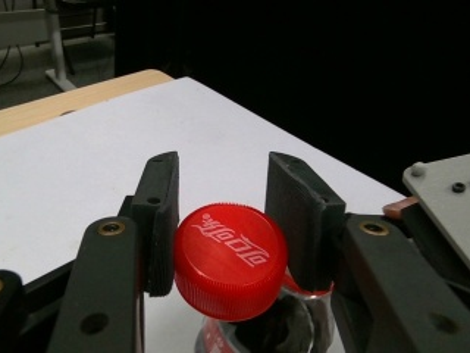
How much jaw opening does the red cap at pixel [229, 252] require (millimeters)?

approx. 28 mm

